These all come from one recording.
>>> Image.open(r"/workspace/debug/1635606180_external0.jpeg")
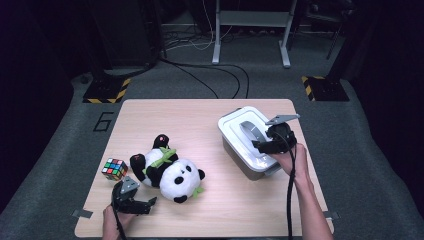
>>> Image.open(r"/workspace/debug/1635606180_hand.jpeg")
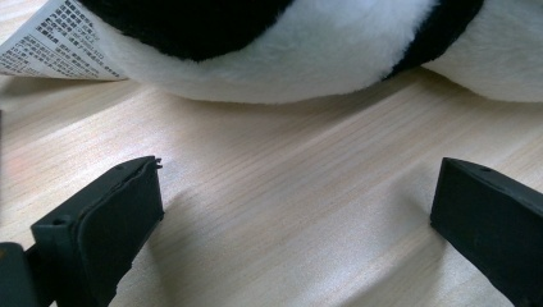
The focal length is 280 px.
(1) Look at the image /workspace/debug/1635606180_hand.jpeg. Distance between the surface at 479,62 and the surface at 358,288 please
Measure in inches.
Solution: 3.2 inches
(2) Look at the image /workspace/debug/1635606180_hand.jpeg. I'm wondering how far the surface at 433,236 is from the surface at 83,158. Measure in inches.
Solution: 5.2 inches
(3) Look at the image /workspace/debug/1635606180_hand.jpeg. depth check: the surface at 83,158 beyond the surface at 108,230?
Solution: Yes
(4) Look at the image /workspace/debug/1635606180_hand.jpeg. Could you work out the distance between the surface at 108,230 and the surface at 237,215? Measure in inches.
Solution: 1.7 inches
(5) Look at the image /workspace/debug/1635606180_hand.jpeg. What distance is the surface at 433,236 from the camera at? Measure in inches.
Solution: 3.7 inches
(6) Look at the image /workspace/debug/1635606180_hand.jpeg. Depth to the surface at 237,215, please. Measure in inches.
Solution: 3.8 inches
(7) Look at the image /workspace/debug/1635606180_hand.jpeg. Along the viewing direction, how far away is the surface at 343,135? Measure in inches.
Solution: 4.4 inches
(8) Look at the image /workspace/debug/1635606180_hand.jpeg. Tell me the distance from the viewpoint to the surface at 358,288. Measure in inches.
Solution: 3.4 inches
